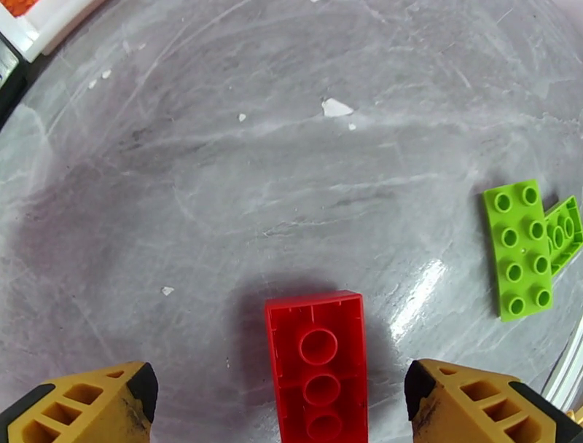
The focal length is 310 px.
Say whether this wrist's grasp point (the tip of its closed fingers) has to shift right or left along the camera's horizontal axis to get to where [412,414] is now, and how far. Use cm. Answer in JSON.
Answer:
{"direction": "right", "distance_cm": 4.2}

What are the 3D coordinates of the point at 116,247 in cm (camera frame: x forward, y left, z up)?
(11.6, 7.1, -0.7)

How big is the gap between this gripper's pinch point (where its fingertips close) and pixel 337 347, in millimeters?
20

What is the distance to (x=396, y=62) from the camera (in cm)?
12.9

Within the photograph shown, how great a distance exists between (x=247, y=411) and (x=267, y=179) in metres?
0.10

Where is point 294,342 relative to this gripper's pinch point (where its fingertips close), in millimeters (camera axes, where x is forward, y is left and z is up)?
(6, -2, 12)

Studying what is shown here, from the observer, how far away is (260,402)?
112 millimetres

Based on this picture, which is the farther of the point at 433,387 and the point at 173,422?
the point at 173,422

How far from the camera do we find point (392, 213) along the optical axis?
0.12m

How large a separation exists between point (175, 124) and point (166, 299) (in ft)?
0.24

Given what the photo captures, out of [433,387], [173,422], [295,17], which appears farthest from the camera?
[295,17]

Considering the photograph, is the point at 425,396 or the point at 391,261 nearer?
the point at 425,396

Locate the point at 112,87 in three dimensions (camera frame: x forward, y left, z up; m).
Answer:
(0.123, 0.086, 0.072)

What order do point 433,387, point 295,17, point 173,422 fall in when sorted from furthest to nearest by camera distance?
point 295,17, point 173,422, point 433,387

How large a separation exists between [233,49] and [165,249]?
0.10 m

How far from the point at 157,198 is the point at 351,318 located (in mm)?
88

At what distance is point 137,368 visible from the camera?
0.263 feet

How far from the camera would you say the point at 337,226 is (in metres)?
0.12

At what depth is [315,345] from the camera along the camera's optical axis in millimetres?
96

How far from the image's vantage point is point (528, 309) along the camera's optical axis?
0.10m

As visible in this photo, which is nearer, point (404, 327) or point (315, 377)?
point (315, 377)

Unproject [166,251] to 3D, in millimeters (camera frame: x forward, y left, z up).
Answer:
(117, 47, -8)

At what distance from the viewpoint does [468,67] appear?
13.2cm

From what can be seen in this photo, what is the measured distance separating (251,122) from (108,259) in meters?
0.09

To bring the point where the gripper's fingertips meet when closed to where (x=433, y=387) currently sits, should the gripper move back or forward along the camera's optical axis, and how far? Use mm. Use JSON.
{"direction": "back", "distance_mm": 18}

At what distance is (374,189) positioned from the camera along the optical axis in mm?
122

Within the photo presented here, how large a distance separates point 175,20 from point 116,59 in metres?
0.04
